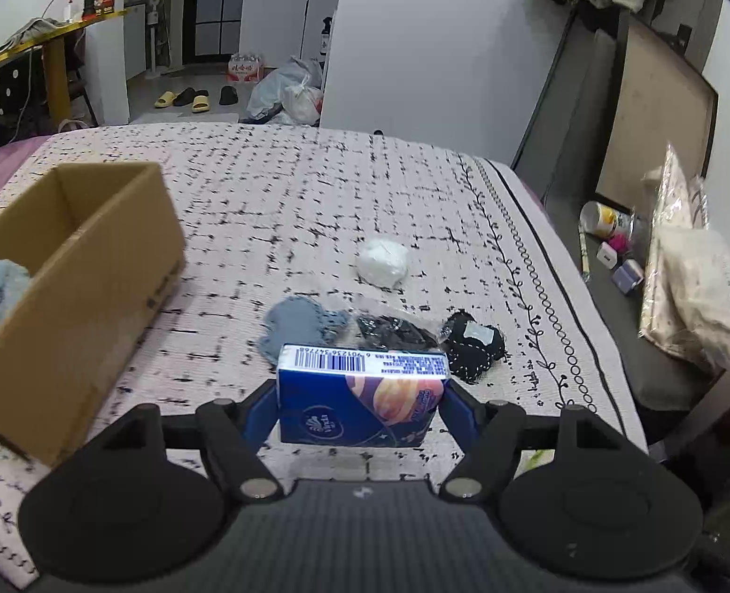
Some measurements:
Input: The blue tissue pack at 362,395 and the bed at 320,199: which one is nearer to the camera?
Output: The blue tissue pack, I think.
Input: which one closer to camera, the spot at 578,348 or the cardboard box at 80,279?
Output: That would be the cardboard box at 80,279.
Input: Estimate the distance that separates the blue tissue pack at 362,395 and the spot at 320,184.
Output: Approximately 33.2 centimetres.
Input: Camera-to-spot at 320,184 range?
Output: I'd say 40.8 centimetres.
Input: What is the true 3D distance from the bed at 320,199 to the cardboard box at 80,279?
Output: Around 28.6 centimetres.
